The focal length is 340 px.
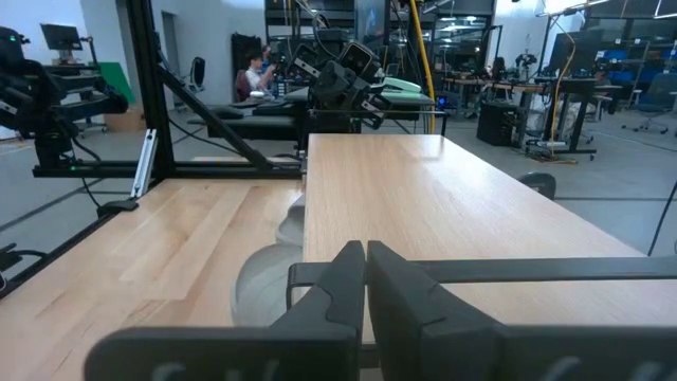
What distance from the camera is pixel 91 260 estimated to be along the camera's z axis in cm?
44.3

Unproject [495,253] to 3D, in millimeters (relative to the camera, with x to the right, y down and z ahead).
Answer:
(90, 34, 192)

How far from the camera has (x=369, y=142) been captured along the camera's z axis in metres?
0.472

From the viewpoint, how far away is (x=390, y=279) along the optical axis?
0.079m

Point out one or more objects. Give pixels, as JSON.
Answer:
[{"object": "person", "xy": [254, 72]}]

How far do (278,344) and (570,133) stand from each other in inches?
198.27

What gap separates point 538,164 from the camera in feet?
12.329

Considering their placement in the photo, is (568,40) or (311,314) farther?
(568,40)

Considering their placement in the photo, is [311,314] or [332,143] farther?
[332,143]

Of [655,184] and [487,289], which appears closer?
[487,289]

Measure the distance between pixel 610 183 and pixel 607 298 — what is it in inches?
161.17

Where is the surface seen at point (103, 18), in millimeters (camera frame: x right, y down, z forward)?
(-2906, -2174, 4225)

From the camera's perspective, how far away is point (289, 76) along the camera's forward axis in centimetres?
57.9

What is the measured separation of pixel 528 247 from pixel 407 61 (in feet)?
3.724

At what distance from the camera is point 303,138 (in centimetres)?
105.4

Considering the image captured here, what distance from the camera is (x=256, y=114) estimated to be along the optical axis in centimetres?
117.5

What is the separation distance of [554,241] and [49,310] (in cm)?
46.6

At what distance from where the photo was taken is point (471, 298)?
0.505 ft
